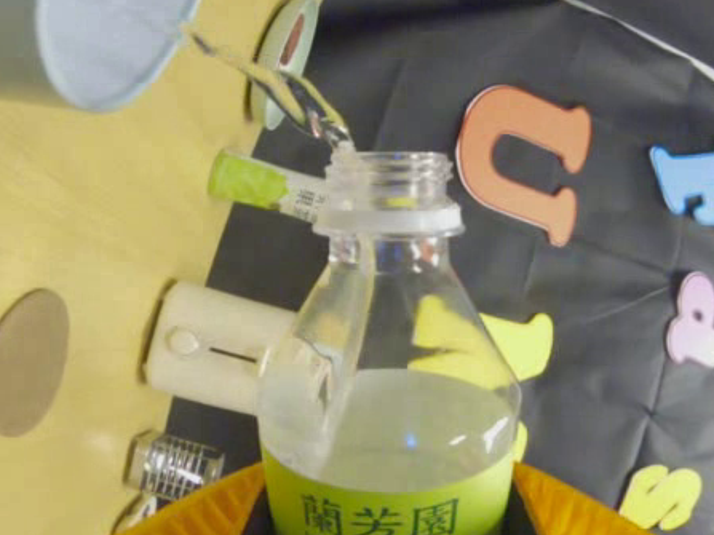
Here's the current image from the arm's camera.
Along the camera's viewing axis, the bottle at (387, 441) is 9.7 cm out.
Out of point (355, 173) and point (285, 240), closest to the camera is point (355, 173).
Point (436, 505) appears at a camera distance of 9.5 cm.
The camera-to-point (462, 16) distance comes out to 89.2 cm.
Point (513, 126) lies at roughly 93.0 cm from the camera.
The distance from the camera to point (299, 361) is 11.1 cm.
